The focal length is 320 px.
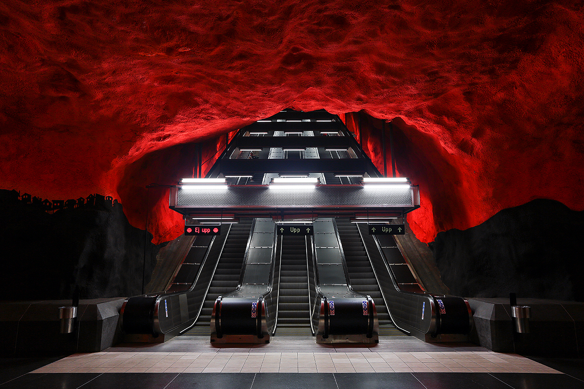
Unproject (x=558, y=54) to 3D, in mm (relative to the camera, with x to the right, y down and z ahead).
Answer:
(4114, -2164, 4938)

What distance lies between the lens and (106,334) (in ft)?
19.4

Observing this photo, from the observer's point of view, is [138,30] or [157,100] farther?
[157,100]

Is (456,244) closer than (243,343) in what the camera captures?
No

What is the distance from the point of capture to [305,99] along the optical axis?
7047 mm

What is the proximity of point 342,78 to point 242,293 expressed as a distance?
19.5 feet

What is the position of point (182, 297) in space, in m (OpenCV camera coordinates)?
(-2.76, 2.60, 8.05)

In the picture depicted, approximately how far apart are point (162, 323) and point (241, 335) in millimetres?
1721

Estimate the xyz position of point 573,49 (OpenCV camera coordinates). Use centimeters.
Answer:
(425, -218, 482)

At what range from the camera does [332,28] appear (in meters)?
4.54

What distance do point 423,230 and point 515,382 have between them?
25.1ft

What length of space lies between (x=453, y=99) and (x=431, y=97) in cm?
41

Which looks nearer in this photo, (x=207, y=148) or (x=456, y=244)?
(x=456, y=244)

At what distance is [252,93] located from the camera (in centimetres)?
633

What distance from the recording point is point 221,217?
9.51 meters

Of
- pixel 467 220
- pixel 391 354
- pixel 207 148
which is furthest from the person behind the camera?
pixel 207 148

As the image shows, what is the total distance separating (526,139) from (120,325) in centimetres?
883

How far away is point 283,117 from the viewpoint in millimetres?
15430

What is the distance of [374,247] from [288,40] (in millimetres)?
8808

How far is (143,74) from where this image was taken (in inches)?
213

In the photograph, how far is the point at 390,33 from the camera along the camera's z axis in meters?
4.70

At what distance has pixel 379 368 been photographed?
470cm

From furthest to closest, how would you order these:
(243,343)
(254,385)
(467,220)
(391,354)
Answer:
(467,220), (243,343), (391,354), (254,385)
